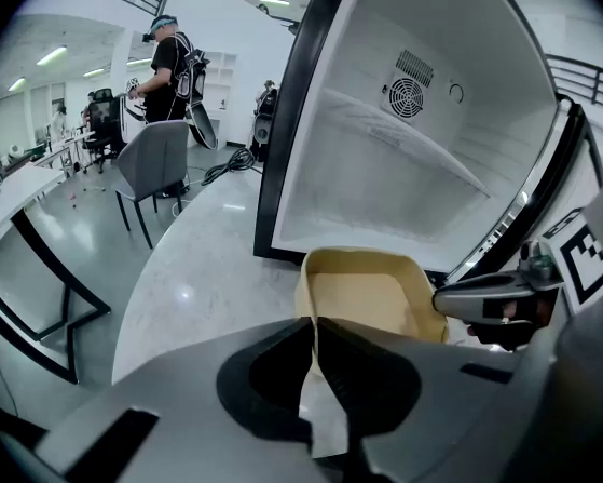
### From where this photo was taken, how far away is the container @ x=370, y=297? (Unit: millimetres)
169mm

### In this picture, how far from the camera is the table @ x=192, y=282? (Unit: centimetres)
18.6cm

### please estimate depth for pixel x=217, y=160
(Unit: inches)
90.4in

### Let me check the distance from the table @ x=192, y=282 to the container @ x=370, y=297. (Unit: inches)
8.5in

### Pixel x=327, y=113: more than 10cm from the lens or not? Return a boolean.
True

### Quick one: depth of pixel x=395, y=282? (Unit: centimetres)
18.6cm

